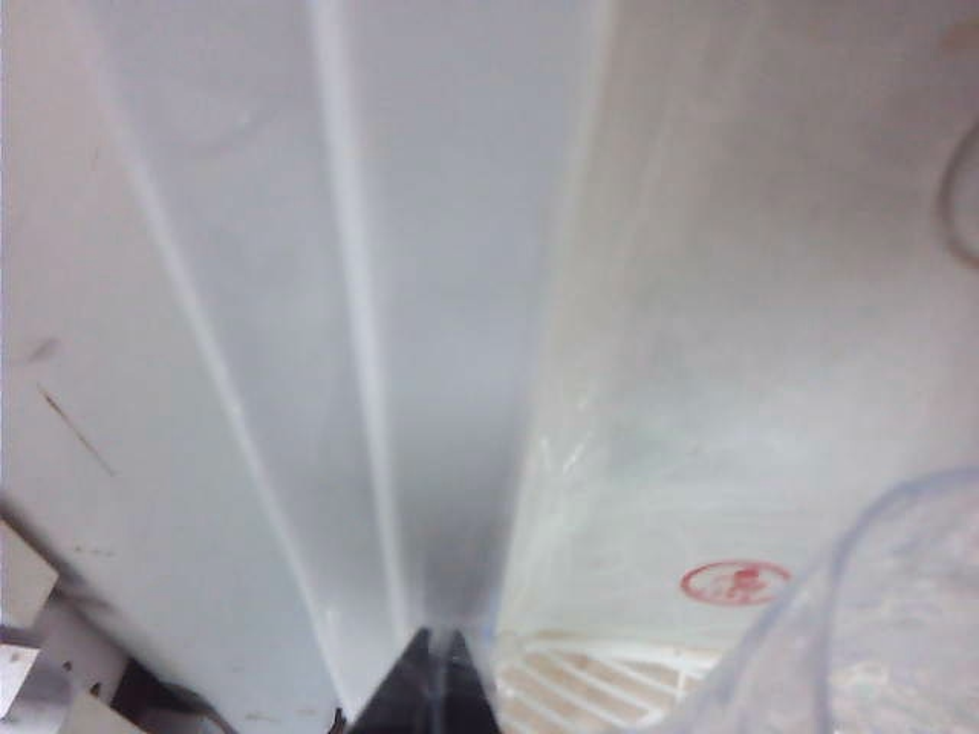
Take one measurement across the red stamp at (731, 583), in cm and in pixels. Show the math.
Actual size ≈ 2.4 cm
Edges: (679, 583), (783, 583)
Size in pixels = 783 − 679 = 104 px
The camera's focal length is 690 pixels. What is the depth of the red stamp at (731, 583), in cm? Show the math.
Distance from the camera = focal length × actual size / size in pixels = 690 × 2.4 / 104 = 15.9 cm
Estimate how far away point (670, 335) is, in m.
0.109
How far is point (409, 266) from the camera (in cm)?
10.7
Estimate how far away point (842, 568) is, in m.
0.160
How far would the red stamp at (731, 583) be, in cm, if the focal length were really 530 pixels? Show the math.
Distance from the camera = focal length × actual size / size in pixels = 530 × 2.4 / 104 = 12.2 cm
